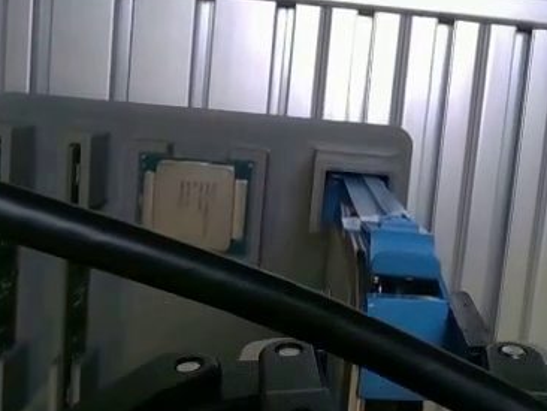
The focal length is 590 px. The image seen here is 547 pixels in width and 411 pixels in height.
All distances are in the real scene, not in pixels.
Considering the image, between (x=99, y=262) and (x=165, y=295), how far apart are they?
0.751 feet

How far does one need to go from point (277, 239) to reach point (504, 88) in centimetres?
13.7

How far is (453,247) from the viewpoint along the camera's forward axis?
29.8 centimetres

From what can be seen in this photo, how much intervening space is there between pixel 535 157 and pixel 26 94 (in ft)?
0.838

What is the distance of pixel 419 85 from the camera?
0.286 m

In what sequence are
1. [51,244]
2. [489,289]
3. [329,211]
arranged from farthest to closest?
[489,289] > [329,211] > [51,244]

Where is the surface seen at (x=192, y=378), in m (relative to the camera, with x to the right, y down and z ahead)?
(-0.013, 0.028, 0.101)

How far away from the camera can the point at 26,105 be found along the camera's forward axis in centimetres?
29.5

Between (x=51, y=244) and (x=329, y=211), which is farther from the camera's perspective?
(x=329, y=211)

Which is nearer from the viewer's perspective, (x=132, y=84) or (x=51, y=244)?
(x=51, y=244)

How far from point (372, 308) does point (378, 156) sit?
0.491 feet

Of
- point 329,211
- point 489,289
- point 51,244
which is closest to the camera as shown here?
point 51,244

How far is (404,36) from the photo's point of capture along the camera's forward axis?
282 mm

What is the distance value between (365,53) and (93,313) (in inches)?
7.34

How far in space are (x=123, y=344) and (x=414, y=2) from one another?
22.4cm

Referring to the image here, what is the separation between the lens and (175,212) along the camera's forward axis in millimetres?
283

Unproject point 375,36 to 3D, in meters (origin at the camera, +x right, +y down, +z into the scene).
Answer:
(0.051, -0.084, 0.283)

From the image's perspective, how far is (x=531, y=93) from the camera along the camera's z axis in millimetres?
282

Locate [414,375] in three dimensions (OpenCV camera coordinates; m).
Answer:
(0.020, 0.024, 0.083)

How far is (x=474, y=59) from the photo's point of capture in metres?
0.281

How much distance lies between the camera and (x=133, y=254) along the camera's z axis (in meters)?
0.079

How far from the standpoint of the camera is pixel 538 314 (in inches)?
11.84

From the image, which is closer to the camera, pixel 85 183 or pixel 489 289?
pixel 85 183
